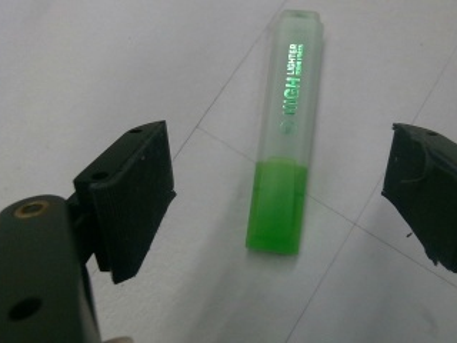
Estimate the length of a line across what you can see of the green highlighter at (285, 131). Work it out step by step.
True size ~ 2.5 cm
Endpoints: (261, 128), (312, 135)
Size in pixels = sqrt((312 - 261)**2 + (135 - 128)**2) = 51 px
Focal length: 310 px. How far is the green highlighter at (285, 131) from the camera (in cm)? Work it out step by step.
Depth = focal length * true size / size in pixels = 310 * 2.5 / 51 = 15.2 cm
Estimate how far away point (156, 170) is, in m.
0.098
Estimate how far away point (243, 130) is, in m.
0.158
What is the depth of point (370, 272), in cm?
13.9
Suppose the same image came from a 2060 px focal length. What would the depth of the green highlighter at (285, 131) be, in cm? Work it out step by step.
Depth = focal length * true size / size in pixels = 2060 * 2.5 / 51 = 101.0 cm
